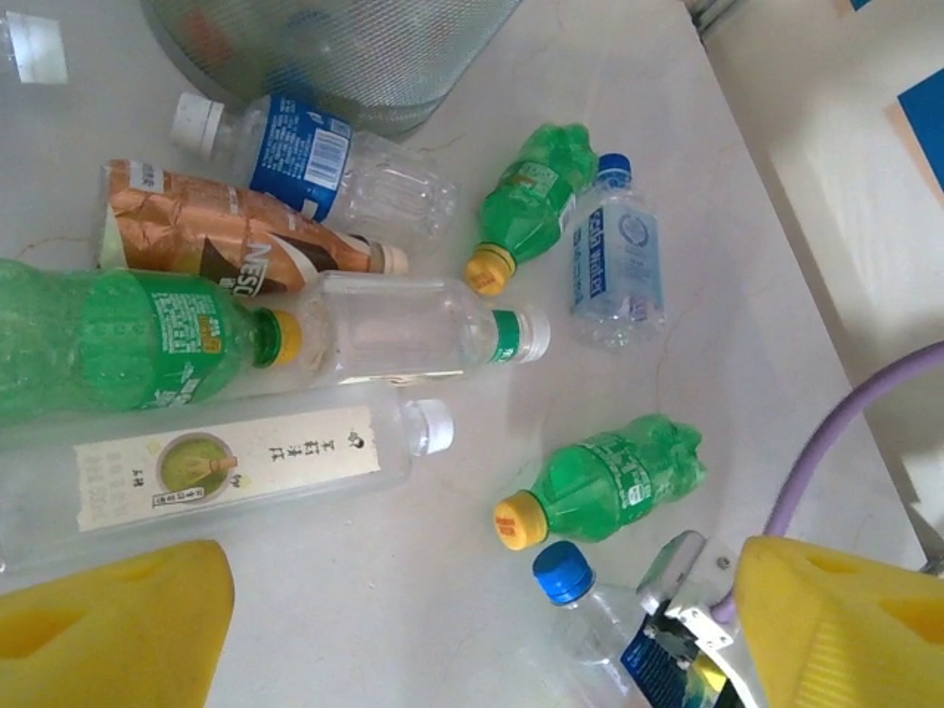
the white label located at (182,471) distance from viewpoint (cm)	23.7
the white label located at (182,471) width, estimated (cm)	3.3
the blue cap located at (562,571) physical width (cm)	2.9
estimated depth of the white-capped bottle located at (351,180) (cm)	32.8
